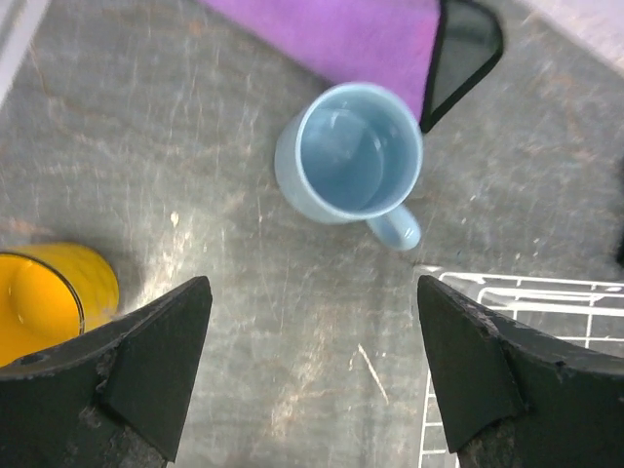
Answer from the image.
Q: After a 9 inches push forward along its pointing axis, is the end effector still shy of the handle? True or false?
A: False
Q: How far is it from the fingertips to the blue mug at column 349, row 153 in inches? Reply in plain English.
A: Looks like 8.4 inches.
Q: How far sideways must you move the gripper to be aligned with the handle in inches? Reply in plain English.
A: Looks like 2.4 inches to the right.
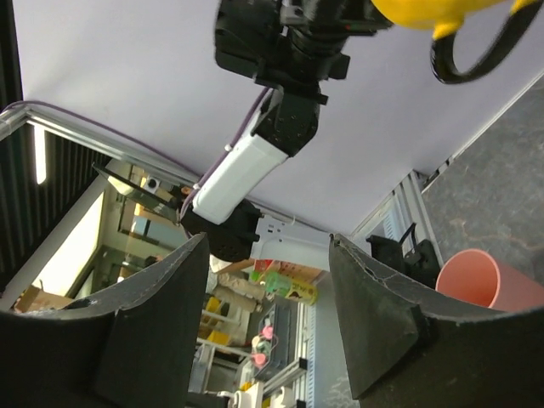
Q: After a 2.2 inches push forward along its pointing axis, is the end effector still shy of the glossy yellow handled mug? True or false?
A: True
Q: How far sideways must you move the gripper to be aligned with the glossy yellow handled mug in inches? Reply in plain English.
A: Looks like 3.9 inches to the right.
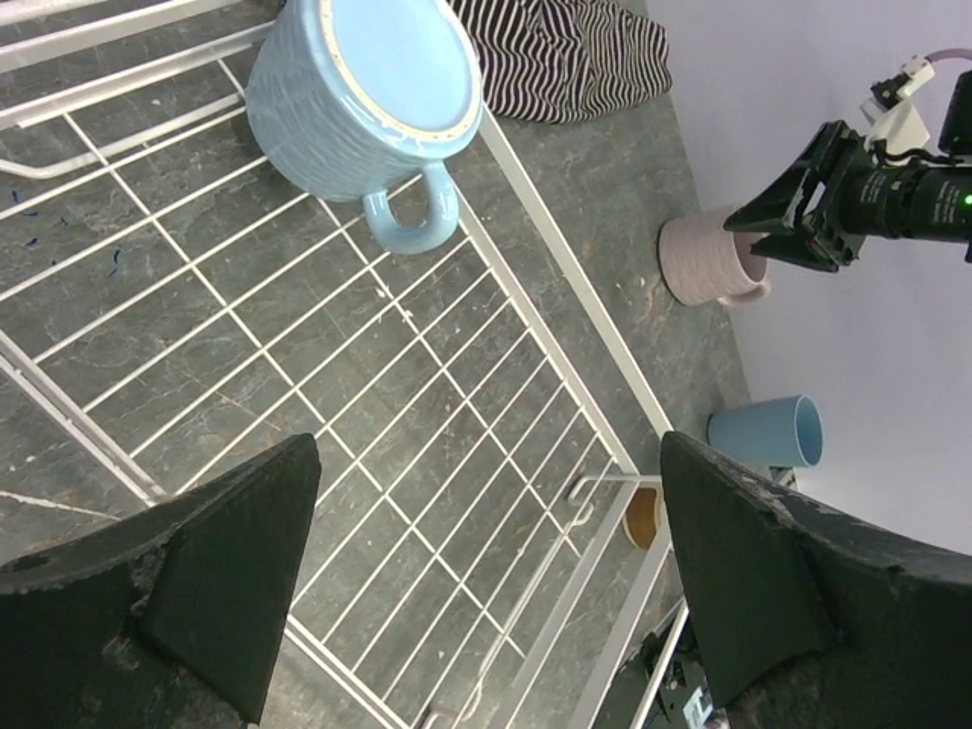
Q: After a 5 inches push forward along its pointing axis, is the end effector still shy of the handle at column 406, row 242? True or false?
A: True
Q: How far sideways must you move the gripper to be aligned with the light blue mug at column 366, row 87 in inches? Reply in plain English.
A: Looks like 2.1 inches to the left.
